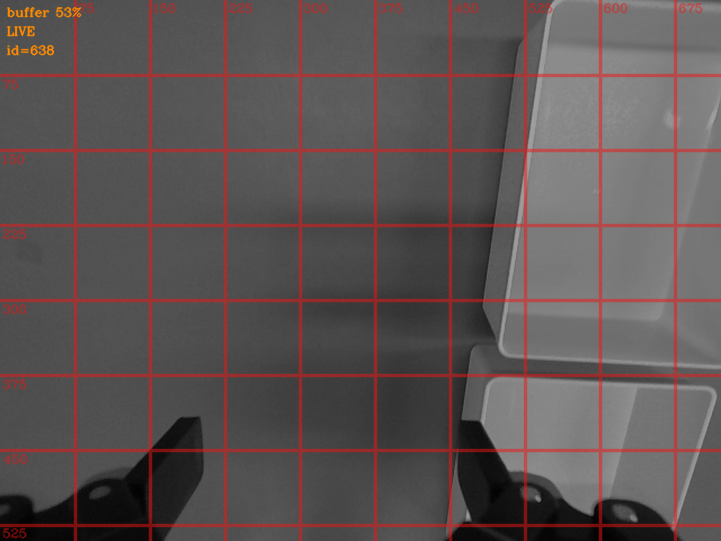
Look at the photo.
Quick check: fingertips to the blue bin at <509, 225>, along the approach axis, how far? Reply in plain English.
The approach depth from the fingertips to the blue bin at <509, 225> is about 10 inches.
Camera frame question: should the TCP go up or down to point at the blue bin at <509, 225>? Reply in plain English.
Seen from the hand camera, aiming at the blue bin at <509, 225> calls for a shift up.
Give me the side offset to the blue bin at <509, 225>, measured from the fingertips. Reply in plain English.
The off-center distance of the blue bin at <509, 225> from the gripper centerline is 6 inches right.
